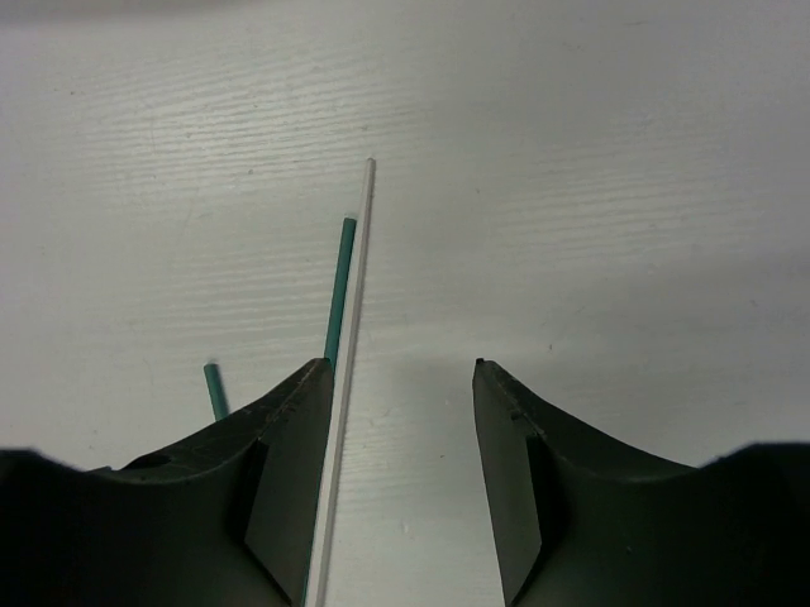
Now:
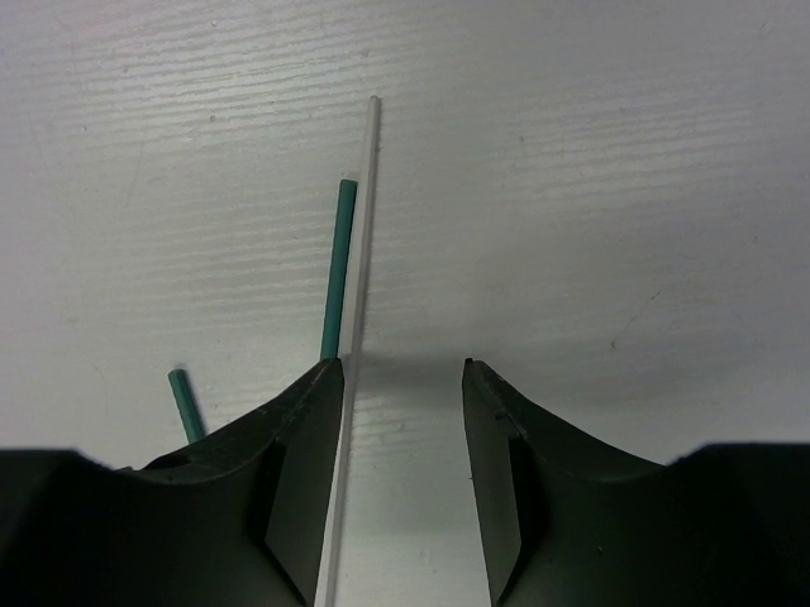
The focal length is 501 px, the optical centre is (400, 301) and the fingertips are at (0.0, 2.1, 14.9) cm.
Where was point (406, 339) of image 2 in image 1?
[392, 340]
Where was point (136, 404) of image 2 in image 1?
[175, 391]
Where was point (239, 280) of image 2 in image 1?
[264, 293]
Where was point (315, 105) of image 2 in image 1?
[327, 164]
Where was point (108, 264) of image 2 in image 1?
[162, 279]
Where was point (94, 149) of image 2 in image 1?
[159, 192]
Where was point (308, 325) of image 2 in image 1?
[316, 329]
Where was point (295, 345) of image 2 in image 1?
[305, 344]
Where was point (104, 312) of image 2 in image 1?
[156, 317]
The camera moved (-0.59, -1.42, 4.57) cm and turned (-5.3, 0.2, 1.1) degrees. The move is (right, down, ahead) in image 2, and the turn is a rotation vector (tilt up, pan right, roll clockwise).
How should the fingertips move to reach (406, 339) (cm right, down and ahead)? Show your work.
Same point in image 1: (392, 340)
Lens distortion: small
With the camera's turn undone = (392, 340) rotated by (5.3, -0.2, -1.1) degrees = (391, 294)
Disparity in y = 294 - 339 = -45 px
Pixels from centre = 294 - 301 = -7 px
Depth = (focal length * move down - pixels from centre * move ahead) / disparity = (501 * (-1.42) - (-7) * 4.57) / (-45) = (-711.42 - (-31.99)) / (-45) = -679.43 / (-45) = 15.1 cm
Right of the camera = (x - centre x) * depth / focal length = (406 - 400) * 15.1 / 501 = 0.2 cm
Down from the camera = (y - centre y) * depth / focal length = (339 - 301) * 15.1 / 501 = 1.1 cm
From the fingertips = (right, down, depth) - fingertips = (0.2, 1.1, 15.1) - (0.0, 2.1, 14.9) = (0.2, -1.0, 0.2) cm
Between the fingers? maybe
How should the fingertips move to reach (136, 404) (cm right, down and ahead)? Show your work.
Same point in image 1: (175, 391)
Lens distortion: small
With the camera's turn undone = (175, 391) rotated by (5.3, -0.2, -1.1) degrees = (177, 348)
Disparity in y = 348 - 404 = -56 px
Pixels from centre = 348 - 301 = 47 px
Depth = (focal length * move down - pixels from centre * move ahead) / disparity = (501 * (-1.42) - 47 * 4.57) / (-56) = (-711.42 - 214.79) / (-56) = -926.21 / (-56) = 16.5 cm
Right of the camera = (x - centre x) * depth / focal length = (136 - 400) * 16.5 / 501 = -8.7 cm
Down from the camera = (y - centre y) * depth / focal length = (404 - 301) * 16.5 / 501 = 3.4 cm
From the fingertips = (right, down, depth) - fingertips = (-8.7, 3.4, 16.5) - (0.0, 2.1, 14.9) = (-8.7, 1.3, 1.6) cm
Between the fingers? no
